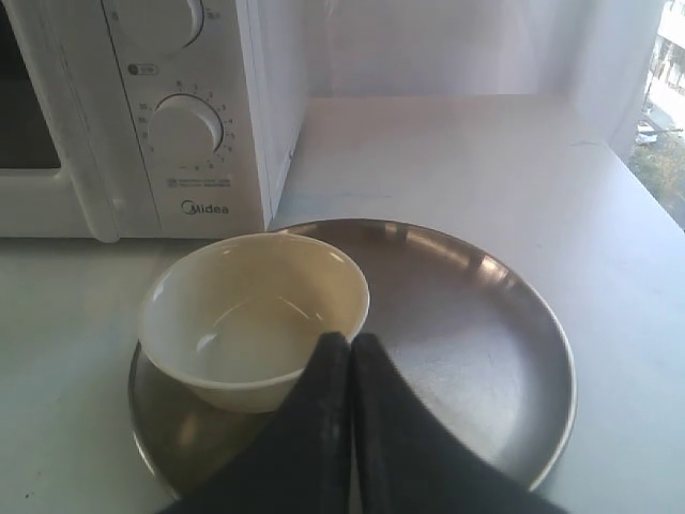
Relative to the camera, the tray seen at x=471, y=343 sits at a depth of 34cm.
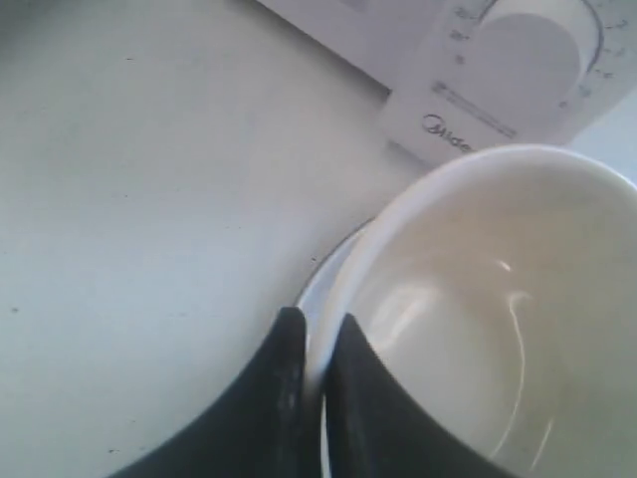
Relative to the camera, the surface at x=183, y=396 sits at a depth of 23cm.
